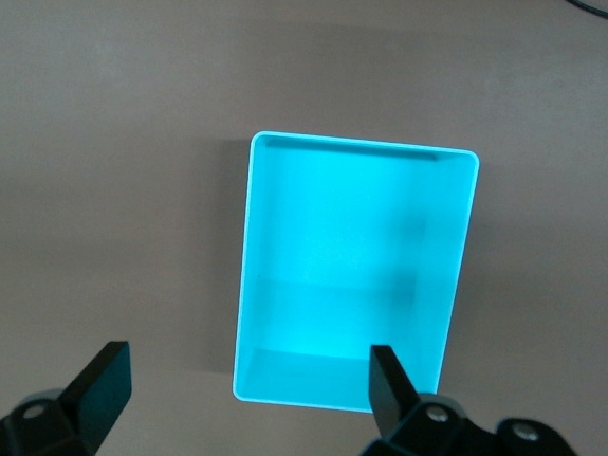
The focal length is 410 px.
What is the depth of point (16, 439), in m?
0.10
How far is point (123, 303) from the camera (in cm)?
57.5
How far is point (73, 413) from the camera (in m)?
0.11
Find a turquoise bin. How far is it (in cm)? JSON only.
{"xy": [356, 223], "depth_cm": 54.0}
